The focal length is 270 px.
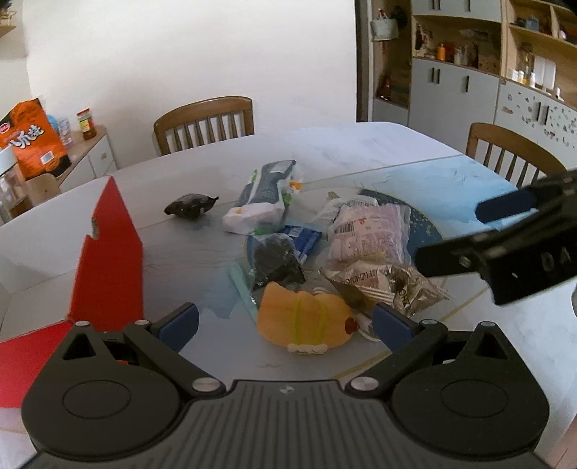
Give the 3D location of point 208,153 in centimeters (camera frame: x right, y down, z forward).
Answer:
(-17.1, -19.4, 56.6)

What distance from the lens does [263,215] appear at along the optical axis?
0.30 meters

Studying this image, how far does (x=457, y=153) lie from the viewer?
0.53 meters

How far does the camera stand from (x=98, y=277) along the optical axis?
0.17 m

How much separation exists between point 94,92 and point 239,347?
1260mm

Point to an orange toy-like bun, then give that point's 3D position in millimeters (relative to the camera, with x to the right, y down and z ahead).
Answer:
(307, 325), at (15, 60, 184)

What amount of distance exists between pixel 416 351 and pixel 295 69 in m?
1.35

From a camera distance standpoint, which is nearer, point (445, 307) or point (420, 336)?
point (420, 336)

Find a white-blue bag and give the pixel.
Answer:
(263,198)

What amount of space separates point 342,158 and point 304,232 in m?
0.26

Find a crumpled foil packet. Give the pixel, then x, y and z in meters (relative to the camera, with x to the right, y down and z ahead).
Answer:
(382, 285), at (0.072, 0.033, 0.190)

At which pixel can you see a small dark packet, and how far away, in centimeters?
[191,206], 34.3 centimeters

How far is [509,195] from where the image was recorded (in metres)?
0.15

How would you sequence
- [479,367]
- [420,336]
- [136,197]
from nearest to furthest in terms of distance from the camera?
[479,367] < [420,336] < [136,197]

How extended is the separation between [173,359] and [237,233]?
0.27 m

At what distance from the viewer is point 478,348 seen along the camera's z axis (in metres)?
0.07

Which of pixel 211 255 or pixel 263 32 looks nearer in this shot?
pixel 211 255

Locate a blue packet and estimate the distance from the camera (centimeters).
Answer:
(303,238), 29.9 centimeters

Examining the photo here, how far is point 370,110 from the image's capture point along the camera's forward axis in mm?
2835

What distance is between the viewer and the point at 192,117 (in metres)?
1.03

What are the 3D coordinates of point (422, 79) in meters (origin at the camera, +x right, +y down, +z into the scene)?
(1.277, -1.502, 1.952)

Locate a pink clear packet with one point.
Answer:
(368, 235)

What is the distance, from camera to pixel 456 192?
15.34 inches
